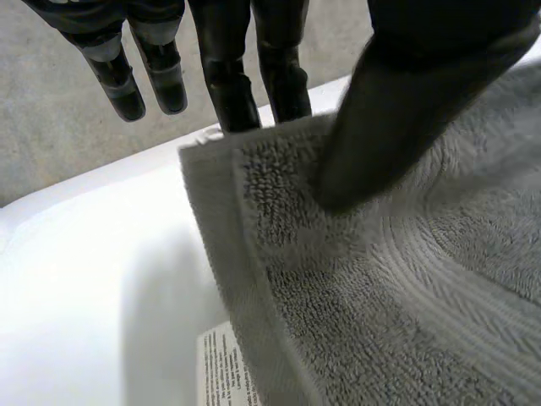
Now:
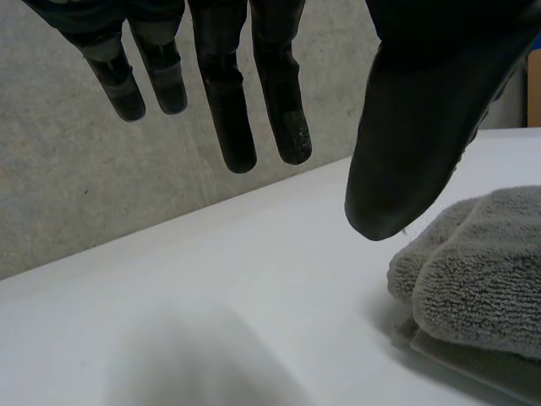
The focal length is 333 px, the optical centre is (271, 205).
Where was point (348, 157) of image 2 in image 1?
hidden
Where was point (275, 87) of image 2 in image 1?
moved
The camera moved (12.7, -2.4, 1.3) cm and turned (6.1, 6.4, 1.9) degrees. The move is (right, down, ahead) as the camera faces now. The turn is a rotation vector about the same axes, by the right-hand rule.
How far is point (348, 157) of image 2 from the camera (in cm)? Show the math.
Same point in image 1: hidden, so can't triangulate
Depth by eye ≈ 84.5 cm
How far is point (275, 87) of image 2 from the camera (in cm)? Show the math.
Same point in image 1: it moved, so can't triangulate
Depth by eye ≈ 14.2 cm
